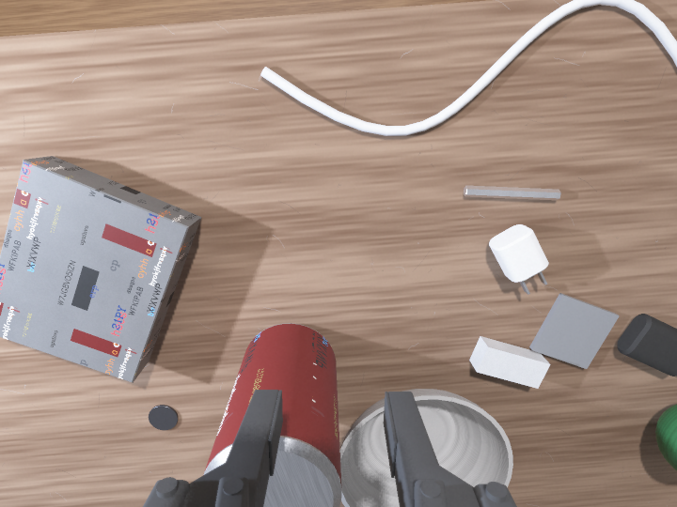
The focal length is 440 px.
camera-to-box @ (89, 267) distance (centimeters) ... 26.2
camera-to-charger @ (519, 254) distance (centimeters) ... 27.4
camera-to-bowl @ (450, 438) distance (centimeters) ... 33.6
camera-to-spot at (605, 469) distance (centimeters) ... 35.5
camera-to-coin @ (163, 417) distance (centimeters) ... 32.6
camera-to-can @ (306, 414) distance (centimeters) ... 21.6
